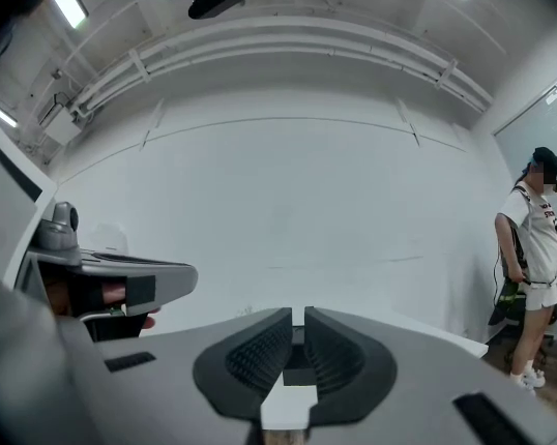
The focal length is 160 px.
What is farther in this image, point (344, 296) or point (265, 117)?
point (265, 117)

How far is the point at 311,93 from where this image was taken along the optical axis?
3.867 feet

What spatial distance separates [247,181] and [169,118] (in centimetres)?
114.3

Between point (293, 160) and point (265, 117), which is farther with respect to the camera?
point (265, 117)

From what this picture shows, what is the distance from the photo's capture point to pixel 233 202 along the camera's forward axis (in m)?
0.92

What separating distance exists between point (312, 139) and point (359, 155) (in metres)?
0.36

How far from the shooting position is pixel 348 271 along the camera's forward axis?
78.9cm

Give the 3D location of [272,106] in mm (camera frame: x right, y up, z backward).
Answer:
(-62, 959, -1135)

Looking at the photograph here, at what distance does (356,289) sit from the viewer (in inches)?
29.95

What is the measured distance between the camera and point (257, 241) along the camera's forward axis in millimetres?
857

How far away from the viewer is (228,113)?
3.728 ft

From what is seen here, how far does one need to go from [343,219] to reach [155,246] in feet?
3.89

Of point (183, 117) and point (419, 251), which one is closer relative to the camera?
point (419, 251)

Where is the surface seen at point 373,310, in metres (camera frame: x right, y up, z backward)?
(0.536, -0.506, -0.720)

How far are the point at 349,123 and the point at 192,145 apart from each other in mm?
1225

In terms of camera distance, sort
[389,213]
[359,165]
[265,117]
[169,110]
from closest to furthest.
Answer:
[389,213], [359,165], [265,117], [169,110]

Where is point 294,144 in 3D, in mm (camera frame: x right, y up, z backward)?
(103, 538, -1013)

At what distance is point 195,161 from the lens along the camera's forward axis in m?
1.02

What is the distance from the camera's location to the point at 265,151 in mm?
1006

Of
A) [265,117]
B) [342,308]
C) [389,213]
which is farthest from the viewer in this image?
[265,117]

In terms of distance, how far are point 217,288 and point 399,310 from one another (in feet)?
3.55

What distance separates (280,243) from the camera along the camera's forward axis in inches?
33.39

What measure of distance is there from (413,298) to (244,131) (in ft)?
5.32
